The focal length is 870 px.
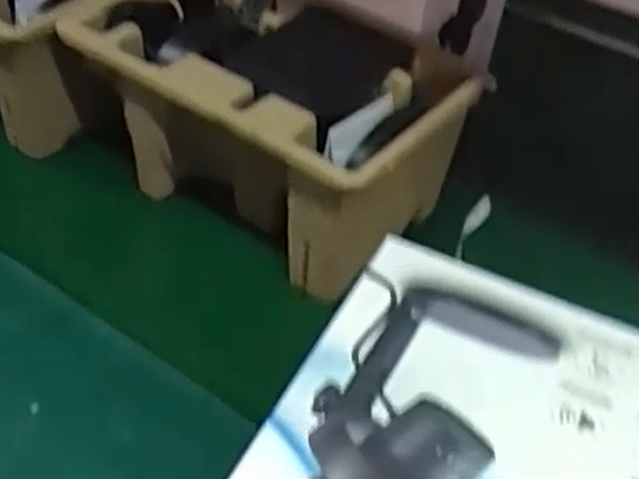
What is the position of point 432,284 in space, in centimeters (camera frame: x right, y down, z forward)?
(4.6, 1.8, 36.0)

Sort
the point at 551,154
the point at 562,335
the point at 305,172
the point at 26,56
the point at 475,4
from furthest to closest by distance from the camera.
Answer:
the point at 551,154, the point at 475,4, the point at 26,56, the point at 305,172, the point at 562,335

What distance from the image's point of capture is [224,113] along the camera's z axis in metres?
0.47

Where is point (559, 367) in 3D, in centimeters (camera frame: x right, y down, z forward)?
(9.0, 4.8, 33.3)

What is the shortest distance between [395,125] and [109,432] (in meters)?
0.22

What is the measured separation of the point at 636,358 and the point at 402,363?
0.305 ft

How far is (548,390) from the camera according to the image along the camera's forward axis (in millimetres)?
324

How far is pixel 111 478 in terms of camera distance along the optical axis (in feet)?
1.35

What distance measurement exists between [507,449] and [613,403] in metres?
0.05

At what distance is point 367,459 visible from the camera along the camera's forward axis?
0.30 m

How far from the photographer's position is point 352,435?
0.989ft

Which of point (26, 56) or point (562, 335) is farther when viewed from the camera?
point (26, 56)

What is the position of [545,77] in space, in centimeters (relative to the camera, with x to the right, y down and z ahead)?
(20.5, -14.7, 80.2)

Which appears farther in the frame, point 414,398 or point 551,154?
point 551,154

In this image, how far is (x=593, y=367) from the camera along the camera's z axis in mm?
334

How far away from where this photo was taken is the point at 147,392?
43.2 centimetres

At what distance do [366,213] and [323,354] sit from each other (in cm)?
16.1

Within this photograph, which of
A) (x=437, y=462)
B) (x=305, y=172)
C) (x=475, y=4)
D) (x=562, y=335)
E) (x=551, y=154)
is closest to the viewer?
(x=437, y=462)

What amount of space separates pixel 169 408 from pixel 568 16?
61.5 centimetres

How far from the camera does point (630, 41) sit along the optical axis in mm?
840

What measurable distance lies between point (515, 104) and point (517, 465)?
0.53 metres

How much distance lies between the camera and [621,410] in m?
0.32

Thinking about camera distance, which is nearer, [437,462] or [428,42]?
[437,462]
